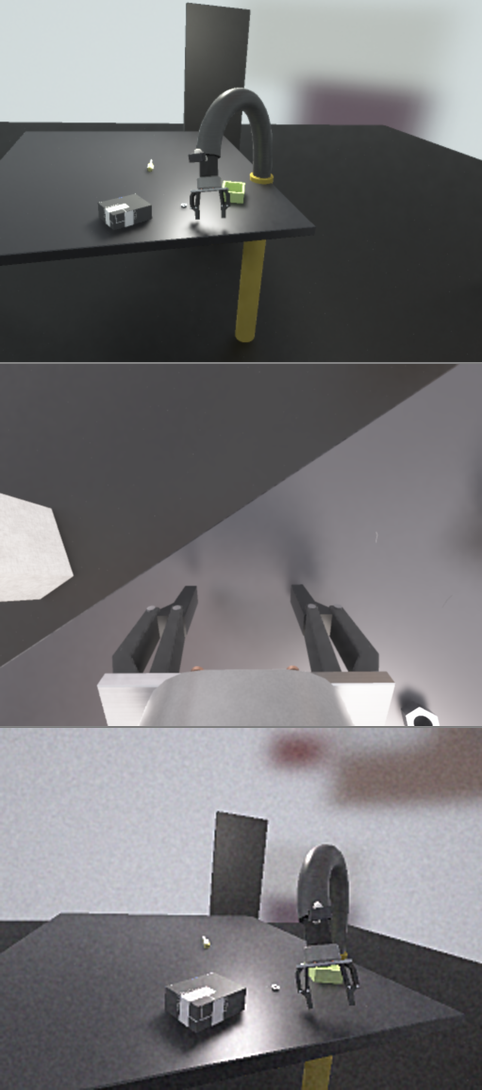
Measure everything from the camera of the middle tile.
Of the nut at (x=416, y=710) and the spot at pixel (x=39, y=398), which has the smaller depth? Closer: the nut at (x=416, y=710)
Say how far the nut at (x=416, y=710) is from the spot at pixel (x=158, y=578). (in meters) Around 0.205 m, point to point.
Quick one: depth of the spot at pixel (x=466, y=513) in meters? Estimated at 0.153 m.
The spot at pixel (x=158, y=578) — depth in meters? About 0.205 m.
